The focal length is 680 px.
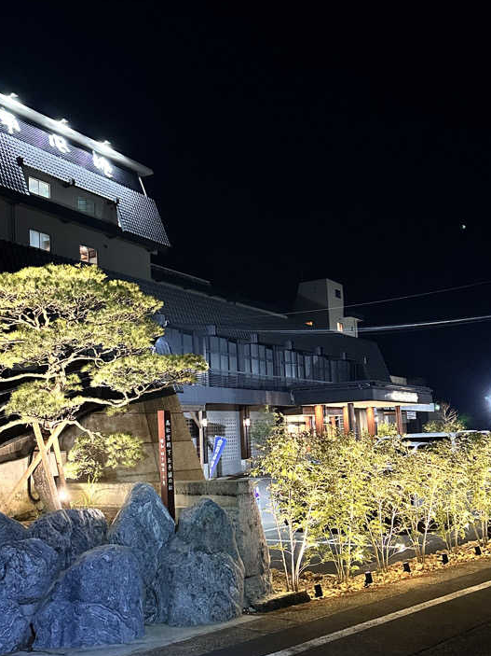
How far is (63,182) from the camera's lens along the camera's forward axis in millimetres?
30465

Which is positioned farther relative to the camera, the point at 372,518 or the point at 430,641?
the point at 372,518

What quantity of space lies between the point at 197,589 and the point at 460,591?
12.1ft

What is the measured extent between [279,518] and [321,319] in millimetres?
34398

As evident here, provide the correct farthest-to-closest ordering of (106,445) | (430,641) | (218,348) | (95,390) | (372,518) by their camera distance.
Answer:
1. (218,348)
2. (95,390)
3. (106,445)
4. (372,518)
5. (430,641)

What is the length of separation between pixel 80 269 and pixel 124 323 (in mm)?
1631

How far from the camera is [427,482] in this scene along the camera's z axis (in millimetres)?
11433

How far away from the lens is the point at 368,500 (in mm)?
10495

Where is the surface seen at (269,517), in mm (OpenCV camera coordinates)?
(615, 4789, 17060)

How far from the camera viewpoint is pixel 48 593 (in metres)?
7.86

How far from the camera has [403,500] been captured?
11401 mm

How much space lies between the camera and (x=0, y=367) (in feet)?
42.3

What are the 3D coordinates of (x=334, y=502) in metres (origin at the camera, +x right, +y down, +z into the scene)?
(1.30, 2.55, 9.85)

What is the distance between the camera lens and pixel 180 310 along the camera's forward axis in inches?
1182

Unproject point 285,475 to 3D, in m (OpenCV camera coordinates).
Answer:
(0.59, 2.17, 9.92)

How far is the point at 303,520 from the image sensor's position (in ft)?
32.8

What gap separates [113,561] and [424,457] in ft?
19.5

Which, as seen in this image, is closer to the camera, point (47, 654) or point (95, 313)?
point (47, 654)

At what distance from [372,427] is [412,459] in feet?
92.9

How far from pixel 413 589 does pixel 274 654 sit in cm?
353

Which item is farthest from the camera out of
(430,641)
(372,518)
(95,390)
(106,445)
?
(95,390)

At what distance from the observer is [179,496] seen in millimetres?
12362
